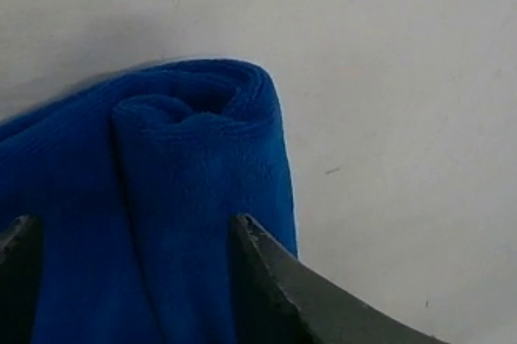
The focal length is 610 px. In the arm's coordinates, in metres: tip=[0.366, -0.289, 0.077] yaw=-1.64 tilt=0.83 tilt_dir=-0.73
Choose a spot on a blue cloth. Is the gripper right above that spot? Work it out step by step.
Blue cloth: at (133, 169)
Going straight down, the gripper lands at: (46, 167)
Gap right in the picture ≈ 0.024 m
Gap up in the picture ≈ -0.002 m
Picture right, in the arm's axes = (cos(yaw), sin(yaw)) = (cos(-1.64), sin(-1.64)) = (-0.069, -0.998)
Picture up, in the arm's axes = (-sin(yaw), cos(yaw)) = (0.998, -0.069)
Move = gap right × picture right + gap up × picture up = 0.024 × (-0.069, -0.998) + (-0.002) × (0.998, -0.069) = (-0.004, -0.024) m
New position = tip + move = (0.366, -0.289) + (-0.004, -0.024) = (0.362, -0.313) m
Distance to move = √((-0.004)² + (-0.024)²) = 0.024 m
Lined up (within 0.02 m)? 0.024 ≥ 0.02, so no
